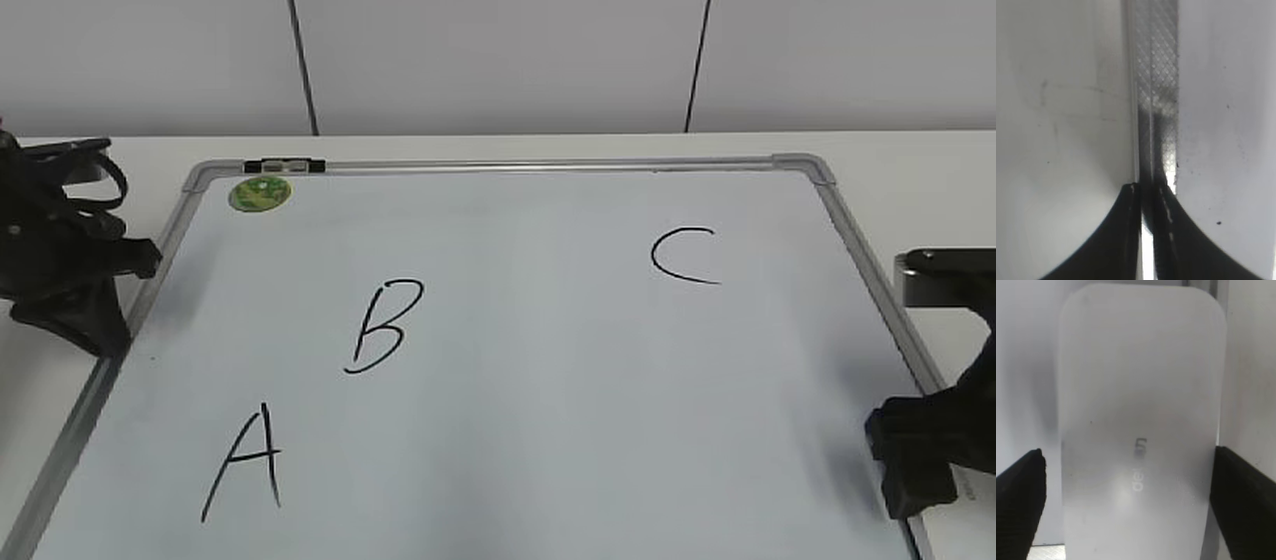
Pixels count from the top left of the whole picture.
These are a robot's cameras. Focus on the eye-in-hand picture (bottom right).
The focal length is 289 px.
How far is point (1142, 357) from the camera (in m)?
0.107
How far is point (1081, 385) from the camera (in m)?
0.109
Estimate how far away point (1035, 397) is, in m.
0.144
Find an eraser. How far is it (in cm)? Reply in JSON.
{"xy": [1140, 424], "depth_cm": 11.3}
